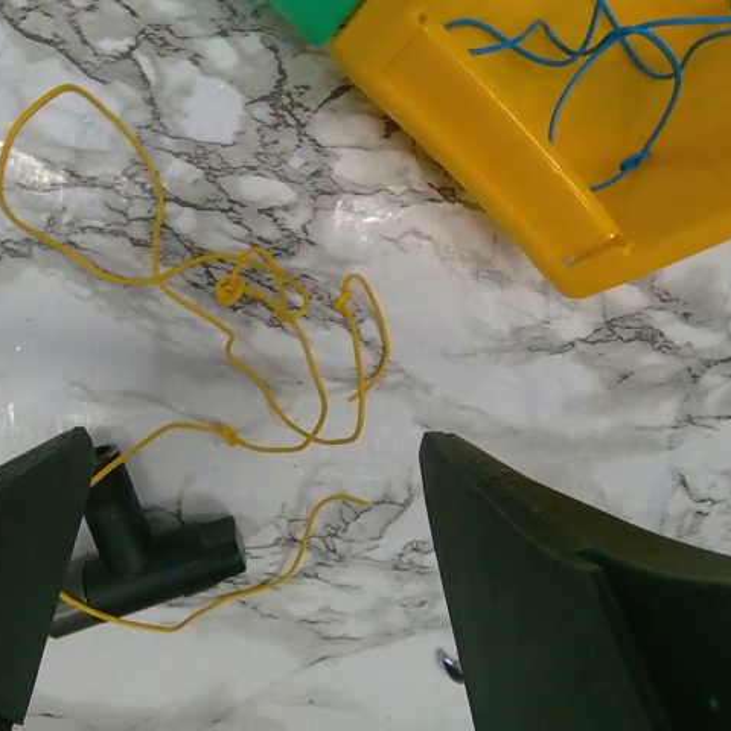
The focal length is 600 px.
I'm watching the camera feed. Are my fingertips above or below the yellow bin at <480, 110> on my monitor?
below
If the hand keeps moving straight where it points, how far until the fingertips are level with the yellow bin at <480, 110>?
around 8.8 cm
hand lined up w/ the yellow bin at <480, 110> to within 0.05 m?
no
